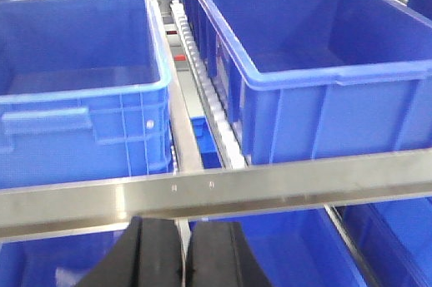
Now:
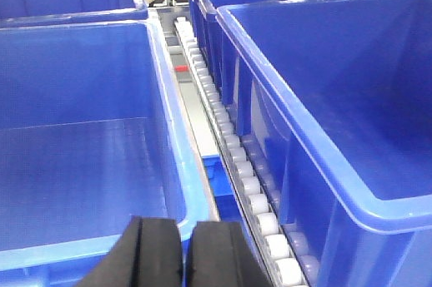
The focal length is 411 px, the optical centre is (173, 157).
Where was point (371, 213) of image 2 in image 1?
[255, 79]
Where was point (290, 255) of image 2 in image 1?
[234, 142]
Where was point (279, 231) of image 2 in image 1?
[230, 130]
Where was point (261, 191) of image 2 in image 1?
[222, 110]
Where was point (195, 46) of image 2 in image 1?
[185, 21]
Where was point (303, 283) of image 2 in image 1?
[240, 154]
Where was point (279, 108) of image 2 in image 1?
[223, 40]
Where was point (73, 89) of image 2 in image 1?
[92, 43]
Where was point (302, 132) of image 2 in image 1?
[232, 50]
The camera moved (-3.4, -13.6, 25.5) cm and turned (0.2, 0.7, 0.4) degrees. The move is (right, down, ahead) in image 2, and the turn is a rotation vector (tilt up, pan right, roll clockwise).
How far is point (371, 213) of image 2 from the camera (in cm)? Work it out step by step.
Match in image 1: (255, 79)
Lens distortion: small
Without the rotation = (255, 79) rotated by (-0.2, -0.7, -0.4) degrees = (249, 80)
Disparity in y = 80 - 213 = -133 px
Pixels from centre = 80 - 157 = -77 px
Depth = (focal length × move down - pixels from centre × move ahead) / disparity = (411 × (-13.6) - (-77) × 25.5) / (-133) = (-5589.6 - (-1963.5)) / (-133) = -3626.1 / (-133) = 27.3 cm
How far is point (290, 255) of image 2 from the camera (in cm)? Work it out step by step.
Match in image 1: (234, 142)
Lens distortion: small
Without the rotation = (234, 142) rotated by (-0.2, -0.7, -0.4) degrees = (229, 143)
Disparity in y = 143 - 255 = -112 px
Pixels from centre = 143 - 157 = -14 px
Depth = (focal length × move down - pixels from centre × move ahead) / disparity = (411 × (-13.6) - (-14) × 25.5) / (-112) = (-5589.6 - (-357)) / (-112) = -5232.6 / (-112) = 46.7 cm
